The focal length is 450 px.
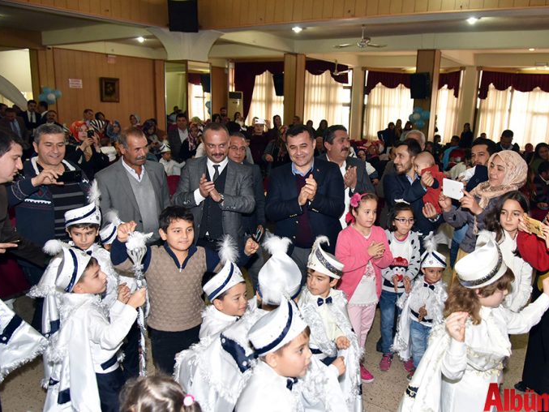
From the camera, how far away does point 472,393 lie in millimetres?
2186

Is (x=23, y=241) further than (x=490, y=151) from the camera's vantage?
No

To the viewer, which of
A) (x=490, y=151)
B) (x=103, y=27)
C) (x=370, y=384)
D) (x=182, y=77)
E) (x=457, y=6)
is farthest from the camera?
(x=103, y=27)

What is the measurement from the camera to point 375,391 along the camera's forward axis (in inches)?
120

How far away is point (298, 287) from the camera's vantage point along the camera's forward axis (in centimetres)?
232

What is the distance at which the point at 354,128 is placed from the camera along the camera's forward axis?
17.3m

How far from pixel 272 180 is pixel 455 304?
150cm

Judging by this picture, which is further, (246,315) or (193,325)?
(193,325)

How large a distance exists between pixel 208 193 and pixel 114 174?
30.1 inches

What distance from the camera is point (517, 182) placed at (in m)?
3.05

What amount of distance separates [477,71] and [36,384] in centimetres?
1620

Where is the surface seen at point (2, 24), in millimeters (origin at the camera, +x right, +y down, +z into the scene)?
(-6816, -4547, 11252)

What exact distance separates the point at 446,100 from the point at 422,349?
15797 mm

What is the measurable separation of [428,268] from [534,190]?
3387 millimetres

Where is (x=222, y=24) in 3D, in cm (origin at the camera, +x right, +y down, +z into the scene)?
(-100, -349, 863)

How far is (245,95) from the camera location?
17.0 metres

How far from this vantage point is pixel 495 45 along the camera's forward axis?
1072 centimetres

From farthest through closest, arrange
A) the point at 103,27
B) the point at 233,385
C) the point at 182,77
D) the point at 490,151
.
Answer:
the point at 103,27
the point at 182,77
the point at 490,151
the point at 233,385

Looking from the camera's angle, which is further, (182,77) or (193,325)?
(182,77)

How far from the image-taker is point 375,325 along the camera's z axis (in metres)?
3.97

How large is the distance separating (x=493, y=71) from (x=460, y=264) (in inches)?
639

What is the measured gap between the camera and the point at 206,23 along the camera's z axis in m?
8.79

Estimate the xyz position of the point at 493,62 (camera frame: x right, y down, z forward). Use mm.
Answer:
(7186, -4724, 14733)
